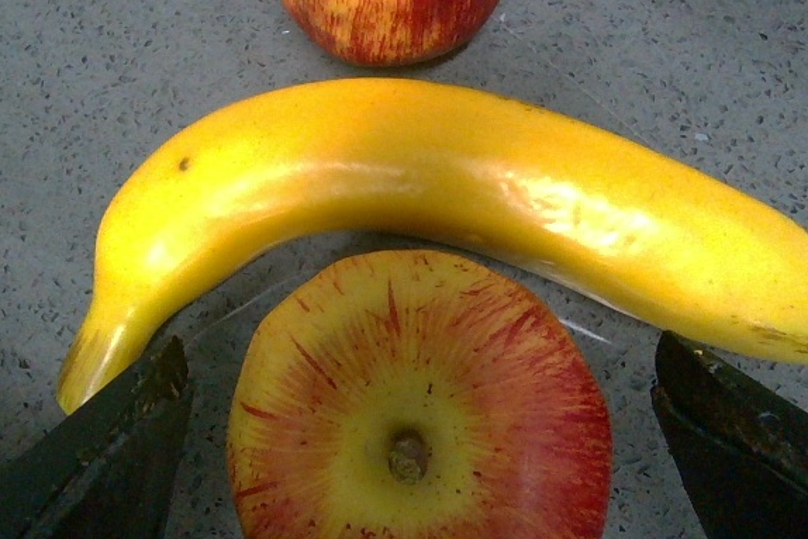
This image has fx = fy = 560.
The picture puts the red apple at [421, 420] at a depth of 90 millimeters.
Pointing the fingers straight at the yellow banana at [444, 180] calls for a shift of 11 millimeters to the right and 13 millimeters up.
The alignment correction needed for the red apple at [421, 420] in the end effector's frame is 1 millimeter to the right and 3 millimeters down.
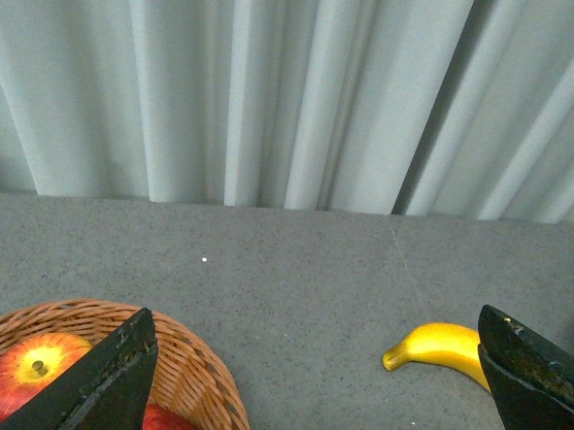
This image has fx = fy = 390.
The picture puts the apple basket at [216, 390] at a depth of 262 millimeters.
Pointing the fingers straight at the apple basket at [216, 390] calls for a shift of 48 millimeters to the left and 155 millimeters down.
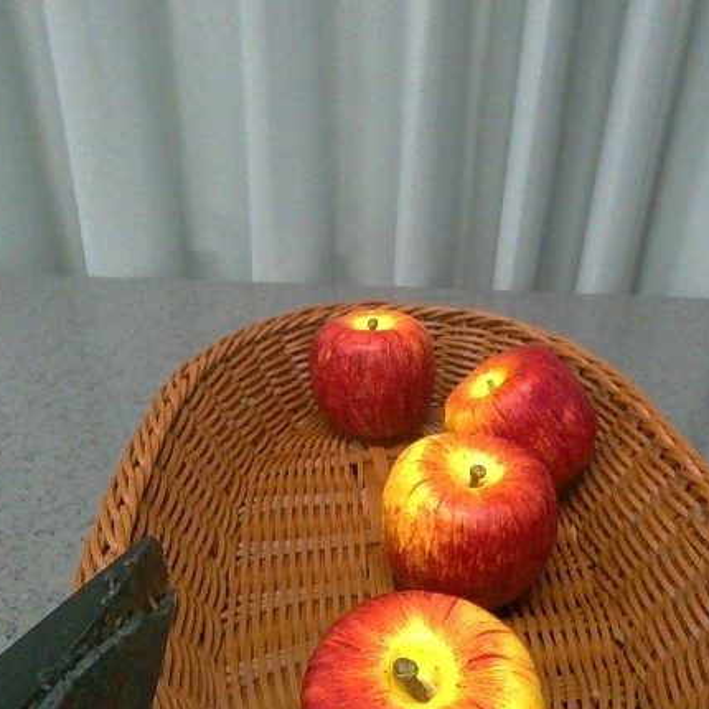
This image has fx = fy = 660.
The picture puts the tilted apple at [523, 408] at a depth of 291 millimeters.
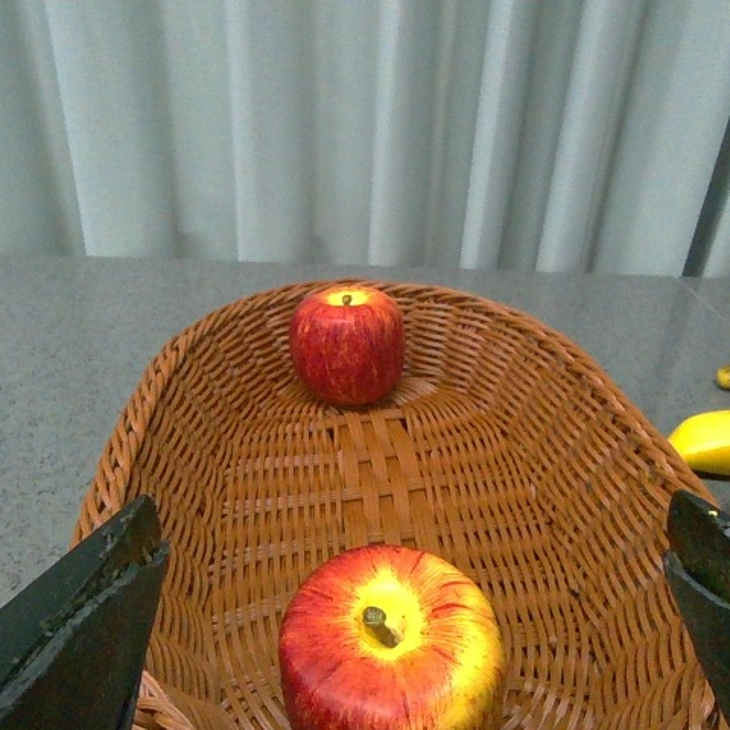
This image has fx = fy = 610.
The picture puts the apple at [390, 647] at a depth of 173 millimeters.
